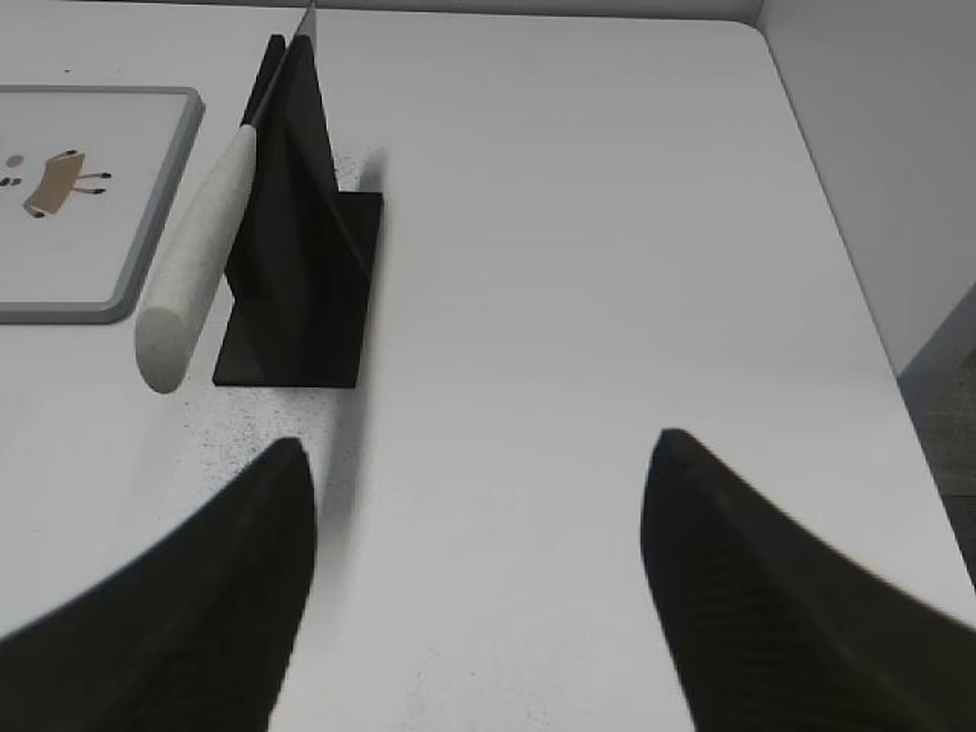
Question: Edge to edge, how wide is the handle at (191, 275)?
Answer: 2.2 centimeters.

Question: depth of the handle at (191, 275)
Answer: 26.8 centimeters.

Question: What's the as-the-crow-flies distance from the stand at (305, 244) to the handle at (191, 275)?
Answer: 14.1 centimeters.

